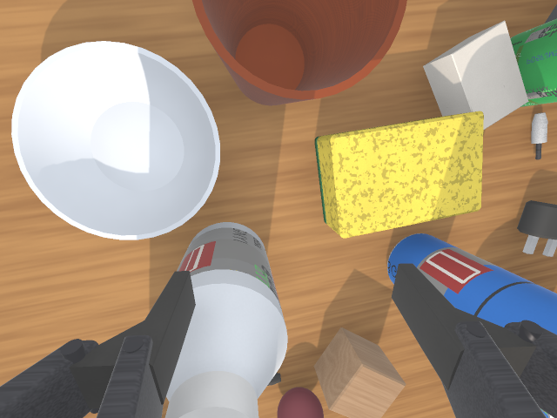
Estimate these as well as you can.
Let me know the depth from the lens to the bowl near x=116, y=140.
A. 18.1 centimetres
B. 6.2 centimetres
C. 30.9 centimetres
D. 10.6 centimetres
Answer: A. 18.1 centimetres
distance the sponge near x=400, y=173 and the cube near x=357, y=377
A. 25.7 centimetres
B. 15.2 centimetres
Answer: B. 15.2 centimetres
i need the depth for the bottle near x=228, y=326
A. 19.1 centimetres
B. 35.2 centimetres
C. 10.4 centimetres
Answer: C. 10.4 centimetres
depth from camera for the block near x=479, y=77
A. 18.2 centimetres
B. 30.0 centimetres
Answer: A. 18.2 centimetres
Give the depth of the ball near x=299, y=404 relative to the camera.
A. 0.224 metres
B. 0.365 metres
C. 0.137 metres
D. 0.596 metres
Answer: A. 0.224 metres
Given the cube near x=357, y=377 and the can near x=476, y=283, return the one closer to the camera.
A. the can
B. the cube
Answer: A. the can
